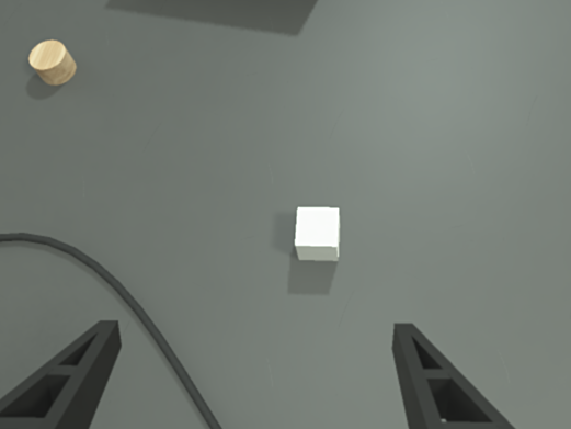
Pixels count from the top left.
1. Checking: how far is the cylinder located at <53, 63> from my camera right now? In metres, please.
around 0.520 m
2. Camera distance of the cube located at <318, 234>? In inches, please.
around 16.1 in
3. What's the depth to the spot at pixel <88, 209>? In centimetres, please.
around 47.6 cm
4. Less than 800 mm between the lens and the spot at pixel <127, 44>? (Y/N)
Y
